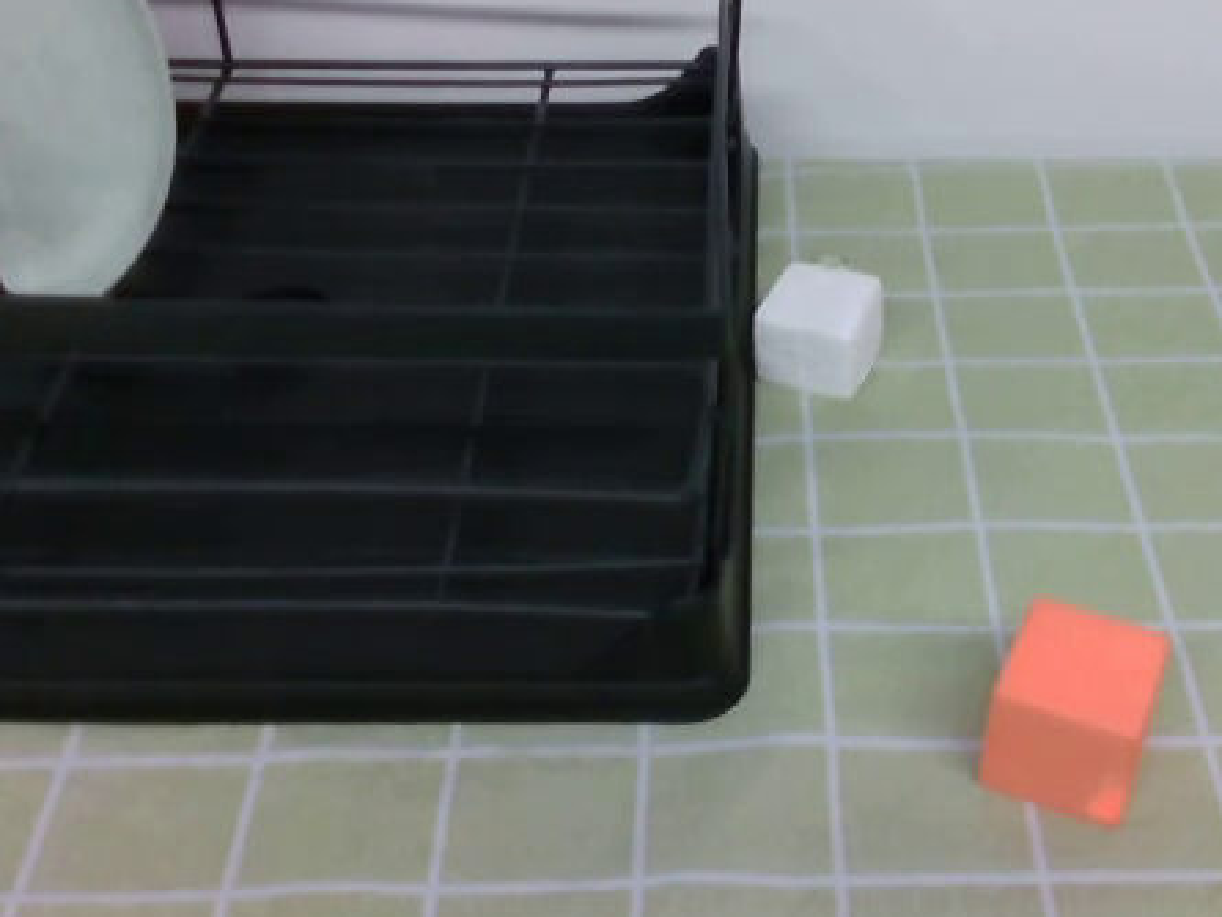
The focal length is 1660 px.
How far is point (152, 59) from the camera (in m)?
0.508
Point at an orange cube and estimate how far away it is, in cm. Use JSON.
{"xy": [1077, 709], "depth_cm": 42.0}
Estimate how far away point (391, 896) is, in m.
0.412
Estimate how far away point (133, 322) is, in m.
0.365
